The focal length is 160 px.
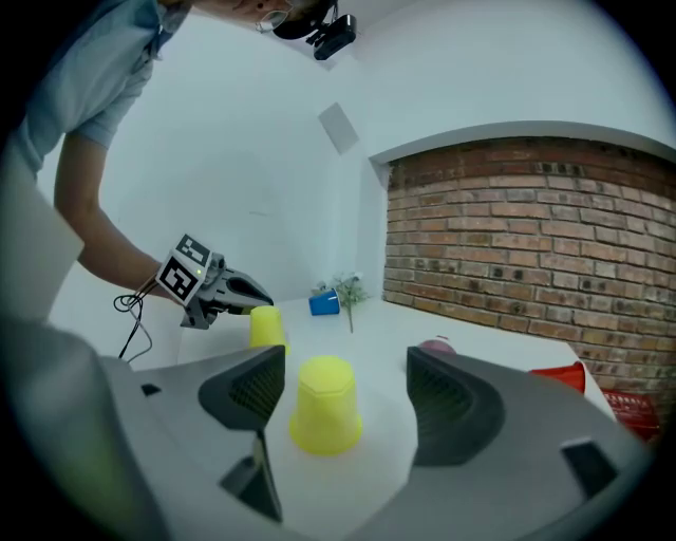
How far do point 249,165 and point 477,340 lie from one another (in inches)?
34.64

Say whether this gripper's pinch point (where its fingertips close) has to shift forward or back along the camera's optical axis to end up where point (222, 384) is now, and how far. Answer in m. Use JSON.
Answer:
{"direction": "back", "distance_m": 0.066}

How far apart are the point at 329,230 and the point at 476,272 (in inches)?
26.09

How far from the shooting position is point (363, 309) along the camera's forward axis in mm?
499

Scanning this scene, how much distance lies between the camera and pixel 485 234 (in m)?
0.482

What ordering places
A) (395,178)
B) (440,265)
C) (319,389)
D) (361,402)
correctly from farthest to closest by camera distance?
(395,178)
(440,265)
(361,402)
(319,389)

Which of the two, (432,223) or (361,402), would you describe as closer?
(361,402)

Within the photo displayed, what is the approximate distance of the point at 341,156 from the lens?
2.414ft

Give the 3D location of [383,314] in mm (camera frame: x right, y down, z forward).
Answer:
(121, 133, 458)

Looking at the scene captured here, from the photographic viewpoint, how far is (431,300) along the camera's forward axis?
25.38 inches

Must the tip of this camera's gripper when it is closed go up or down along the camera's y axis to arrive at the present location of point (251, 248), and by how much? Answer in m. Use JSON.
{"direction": "up", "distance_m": 0.129}

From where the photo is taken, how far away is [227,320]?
344mm

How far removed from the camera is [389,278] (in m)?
0.799

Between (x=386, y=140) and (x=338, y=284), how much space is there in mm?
685

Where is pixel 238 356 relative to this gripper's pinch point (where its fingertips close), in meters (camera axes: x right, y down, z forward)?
(-0.044, -0.011, -0.043)

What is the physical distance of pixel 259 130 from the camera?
1.560 feet

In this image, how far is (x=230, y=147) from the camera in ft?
1.391

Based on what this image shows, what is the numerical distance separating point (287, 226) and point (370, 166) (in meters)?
0.501

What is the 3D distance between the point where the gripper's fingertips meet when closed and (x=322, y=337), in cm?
23.1

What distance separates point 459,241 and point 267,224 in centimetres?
75.9

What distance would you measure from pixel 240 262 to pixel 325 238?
0.389 meters

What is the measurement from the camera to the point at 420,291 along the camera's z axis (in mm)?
681

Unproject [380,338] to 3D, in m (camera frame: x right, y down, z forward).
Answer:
(0.080, 0.147, 0.321)

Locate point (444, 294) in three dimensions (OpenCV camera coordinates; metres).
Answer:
(0.426, 0.103, 0.605)

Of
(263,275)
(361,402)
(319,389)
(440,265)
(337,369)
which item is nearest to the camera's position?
(319,389)

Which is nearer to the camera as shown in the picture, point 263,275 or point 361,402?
point 361,402

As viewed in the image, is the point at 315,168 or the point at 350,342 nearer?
the point at 350,342
